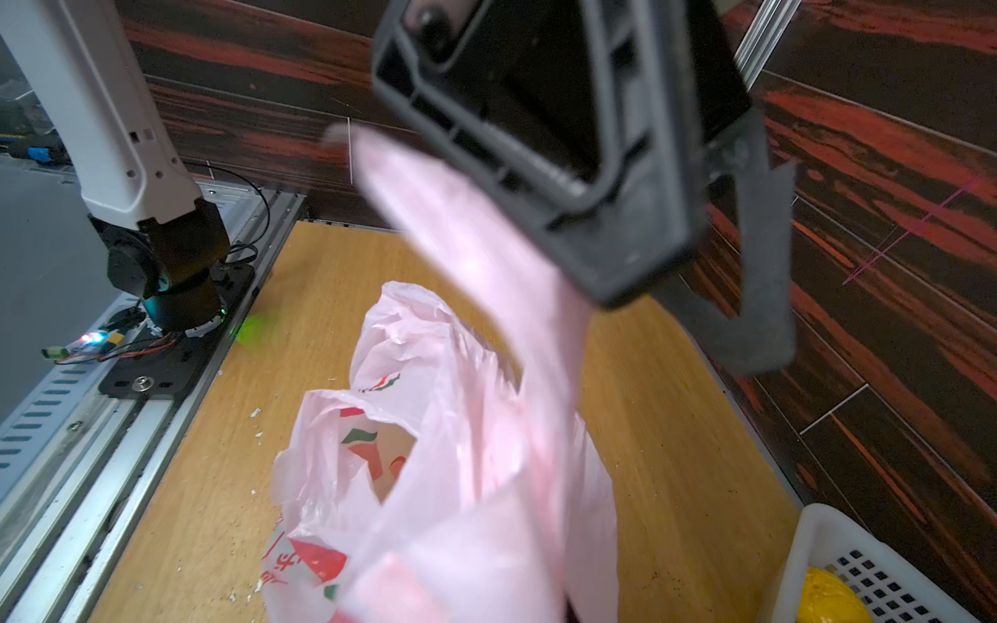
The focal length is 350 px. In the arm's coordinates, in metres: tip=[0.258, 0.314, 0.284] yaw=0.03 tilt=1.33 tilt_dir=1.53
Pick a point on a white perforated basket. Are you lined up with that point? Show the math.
White perforated basket: at (832, 538)
Going straight down, the gripper lands at: (505, 506)
Offset right in the picture ≈ 0.370 m
Offset up in the picture ≈ 0.072 m, ignoring height (the point only appears below the landing spot because of the viewpoint)
Picture right, in the arm's axes = (cos(yaw), sin(yaw)) = (cos(0.03), sin(0.03)) = (1.000, 0.030)
Picture up, in the arm's axes = (-sin(yaw), cos(yaw)) = (-0.030, 1.000)
Move = offset right × picture right + offset up × picture up = 0.370 × (1.000, 0.030) + 0.072 × (-0.030, 1.000) = (0.368, 0.083) m
Target = tip + move = (0.258, 0.314) + (0.368, 0.083) = (0.626, 0.397) m
Distance to move = √(0.368² + 0.083²) = 0.377 m
Lined up (within 0.02 m)? 0.377 ≥ 0.02, so no
